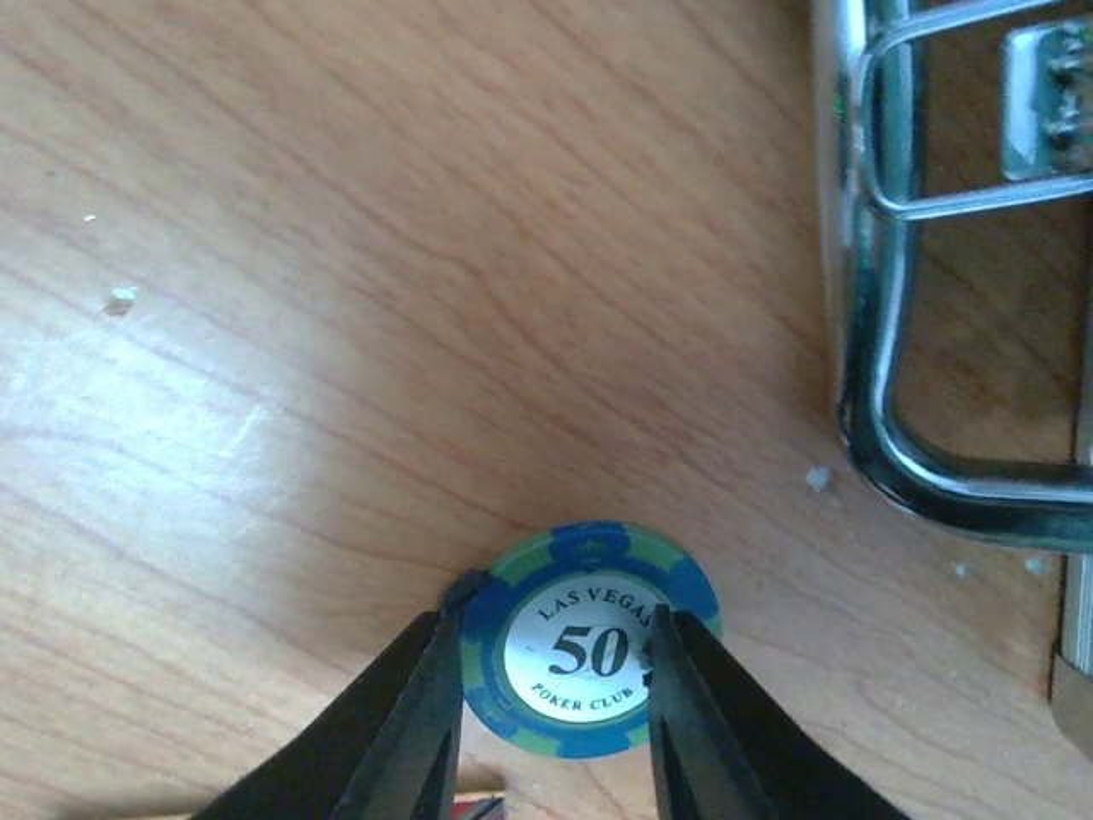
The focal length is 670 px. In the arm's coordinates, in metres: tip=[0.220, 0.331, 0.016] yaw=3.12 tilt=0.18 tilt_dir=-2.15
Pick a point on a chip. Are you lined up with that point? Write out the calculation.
Chip: pixel (555, 631)
Spot straight below the gripper: (554, 643)
Error right in the picture ≈ 0.000 m
Error up in the picture ≈ 0.002 m
Picture right, in the arm's axes = (cos(yaw), sin(yaw)) = (cos(3.12), sin(3.12)) = (-1.000, 0.022)
Picture up, in the arm's axes = (-sin(yaw), cos(yaw)) = (-0.022, -1.000)
Move = error right * picture right + error up * picture up = 0.000 * (-1.000, 0.022) + 0.002 * (-0.022, -1.000) = (0.000, -0.002) m
New position = tip + move = (0.220, 0.331) + (0.000, -0.002) = (0.220, 0.329) m
Length of the move = sqrt(0.000^2 + (-0.002)^2) = 0.002 m
Lined up (within 0.02 m)? 0.002 < 0.02, so yes
